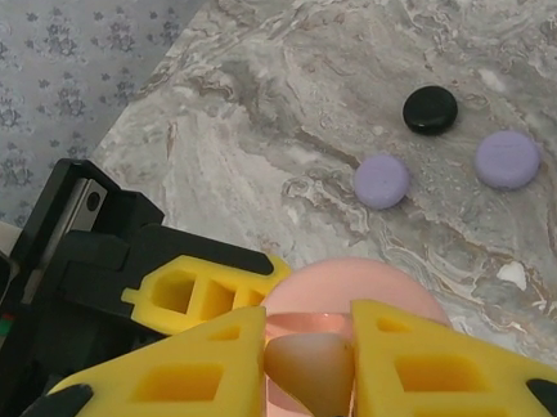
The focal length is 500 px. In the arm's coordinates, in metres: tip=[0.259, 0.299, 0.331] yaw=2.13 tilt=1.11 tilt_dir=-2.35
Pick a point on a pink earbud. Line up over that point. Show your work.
Pink earbud: pixel (311, 370)
Going straight down, the gripper lands at: (308, 328)
Error right in the picture ≈ 0.002 m
Error up in the picture ≈ -0.007 m
Picture right, in the arm's axes = (cos(yaw), sin(yaw)) = (cos(2.13), sin(2.13)) = (-0.531, 0.848)
Picture up, in the arm's axes = (-sin(yaw), cos(yaw)) = (-0.848, -0.531)
Move = error right * picture right + error up * picture up = 0.002 * (-0.531, 0.848) + (-0.007) * (-0.848, -0.531) = (0.005, 0.005) m
Target = tip + move = (0.259, 0.299) + (0.005, 0.005) = (0.264, 0.304) m
Length of the move = sqrt(0.005^2 + 0.005^2) = 0.007 m
Already lined up (within 0.02 m)? 0.007 < 0.02, so yes
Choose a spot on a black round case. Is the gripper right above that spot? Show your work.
Black round case: pixel (431, 108)
Going straight down, the gripper lands at: (308, 328)
Error right in the picture ≈ -0.004 m
Error up in the picture ≈ 0.259 m
Picture right, in the arm's axes = (cos(yaw), sin(yaw)) = (cos(2.13), sin(2.13)) = (-0.531, 0.848)
Picture up, in the arm's axes = (-sin(yaw), cos(yaw)) = (-0.848, -0.531)
Move = error right * picture right + error up * picture up = -0.004 * (-0.531, 0.848) + 0.259 * (-0.848, -0.531) = (-0.218, -0.141) m
Target = tip + move = (0.259, 0.299) + (-0.218, -0.141) = (0.041, 0.158) m
Length of the move = sqrt((-0.218)^2 + (-0.141)^2) = 0.260 m
Lined up (within 0.02 m)? 0.260 >= 0.02, so no
